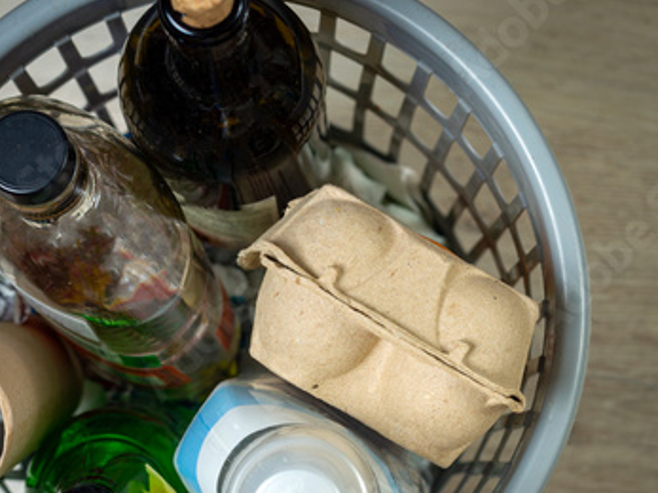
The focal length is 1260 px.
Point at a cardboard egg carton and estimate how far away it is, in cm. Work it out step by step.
Pixel: (387, 327)
Endpoints: (258, 239), (520, 410)
Size in the image = sqrt((520 - 258)^2 + (410 - 239)^2) = 313 px
Actual size: about 10.0 cm
Distance from the camera = focal length * actual size / size in the image = 1260 * 10.0 / 313 = 40.3 cm
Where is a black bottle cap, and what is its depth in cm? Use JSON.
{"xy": [29, 158], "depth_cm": 35.1}
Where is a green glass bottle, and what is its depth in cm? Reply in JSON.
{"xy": [99, 482], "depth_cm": 45.0}
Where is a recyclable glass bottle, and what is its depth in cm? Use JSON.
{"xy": [93, 245], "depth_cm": 40.6}
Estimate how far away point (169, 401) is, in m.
0.513
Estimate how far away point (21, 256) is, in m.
0.405
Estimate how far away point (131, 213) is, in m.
0.416
